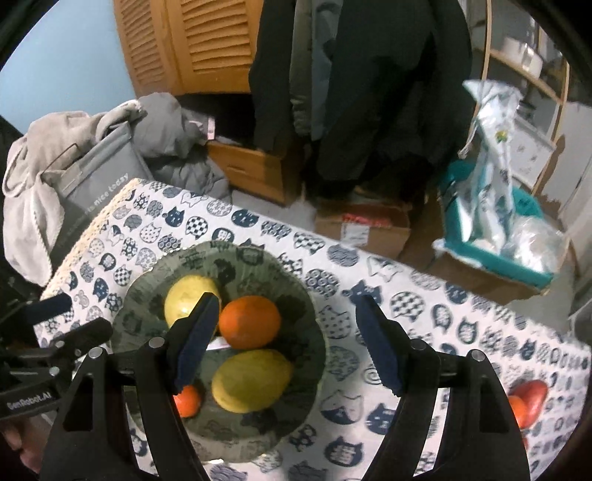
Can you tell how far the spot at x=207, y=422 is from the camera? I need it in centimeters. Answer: I'd say 18.1 cm.
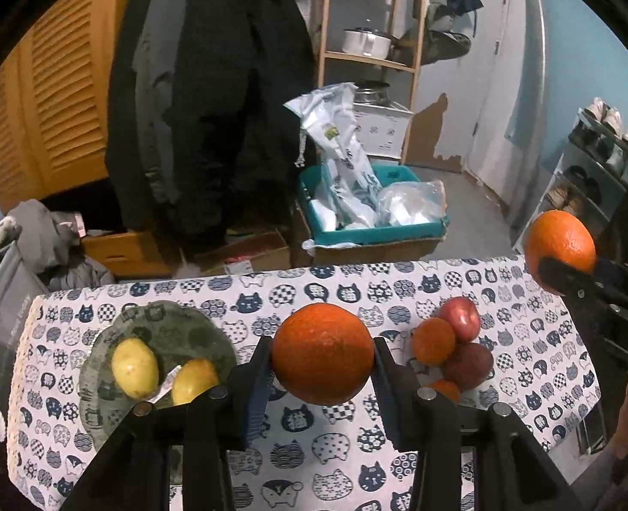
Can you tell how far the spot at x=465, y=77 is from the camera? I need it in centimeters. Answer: I'd say 121.8 cm.
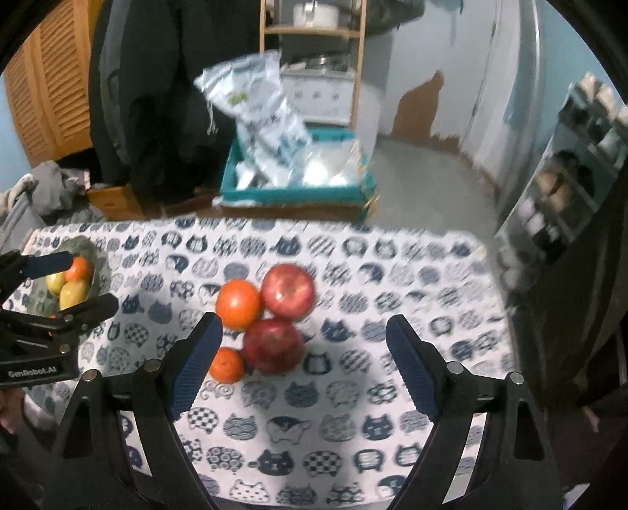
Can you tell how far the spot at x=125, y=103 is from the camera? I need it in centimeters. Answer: I'd say 38.0 cm.
